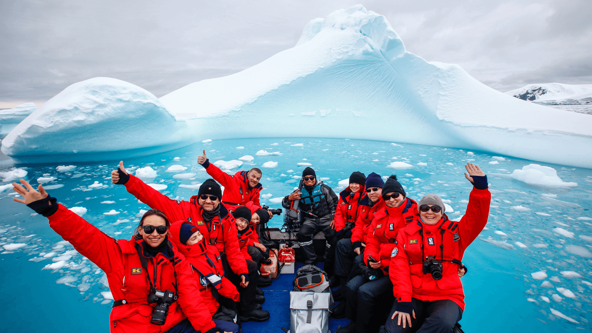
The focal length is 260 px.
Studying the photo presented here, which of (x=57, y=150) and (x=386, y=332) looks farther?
(x=57, y=150)

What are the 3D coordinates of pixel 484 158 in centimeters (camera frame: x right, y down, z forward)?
(634, -25, 869)

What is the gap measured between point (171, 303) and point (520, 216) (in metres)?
4.98

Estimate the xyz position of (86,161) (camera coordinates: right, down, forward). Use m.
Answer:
(-6.82, -0.17, 8.40)

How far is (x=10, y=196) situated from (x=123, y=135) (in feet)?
9.89

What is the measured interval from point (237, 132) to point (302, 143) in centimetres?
317

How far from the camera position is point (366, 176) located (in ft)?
21.6

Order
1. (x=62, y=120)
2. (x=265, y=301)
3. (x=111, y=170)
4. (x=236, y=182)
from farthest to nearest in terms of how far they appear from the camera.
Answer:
(x=111, y=170), (x=62, y=120), (x=236, y=182), (x=265, y=301)

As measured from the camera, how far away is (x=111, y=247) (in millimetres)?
1391

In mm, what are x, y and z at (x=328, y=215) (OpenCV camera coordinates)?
(339, 518, 2719)

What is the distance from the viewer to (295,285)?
2.08 metres

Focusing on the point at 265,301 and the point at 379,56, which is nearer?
the point at 265,301

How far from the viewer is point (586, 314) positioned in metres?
2.15

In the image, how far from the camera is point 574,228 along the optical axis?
12.0 ft

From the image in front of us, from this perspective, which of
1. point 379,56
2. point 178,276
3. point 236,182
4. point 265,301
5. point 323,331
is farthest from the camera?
point 379,56

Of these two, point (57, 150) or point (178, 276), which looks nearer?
point (178, 276)

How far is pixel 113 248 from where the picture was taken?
54.9 inches

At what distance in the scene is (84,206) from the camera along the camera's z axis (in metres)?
4.49

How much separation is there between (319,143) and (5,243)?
379 inches

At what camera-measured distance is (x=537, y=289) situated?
2.46 m

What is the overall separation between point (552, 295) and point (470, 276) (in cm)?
63

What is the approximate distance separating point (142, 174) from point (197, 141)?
19.7 ft

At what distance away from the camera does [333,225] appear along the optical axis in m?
2.57
